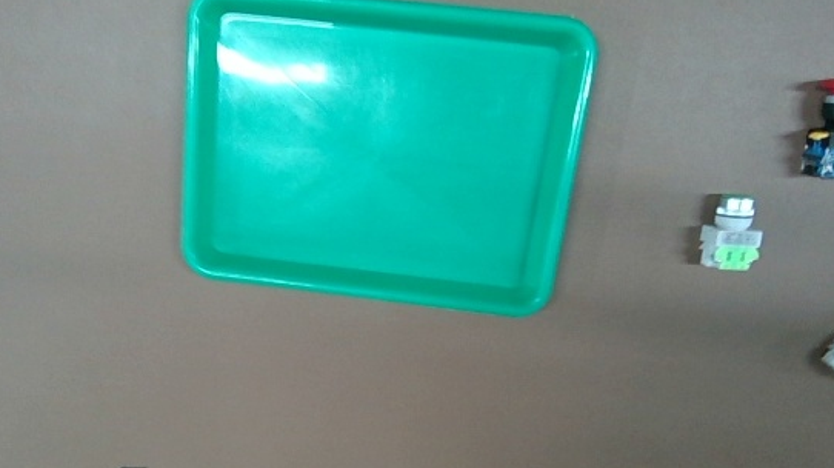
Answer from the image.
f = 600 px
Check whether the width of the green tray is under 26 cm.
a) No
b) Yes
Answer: a
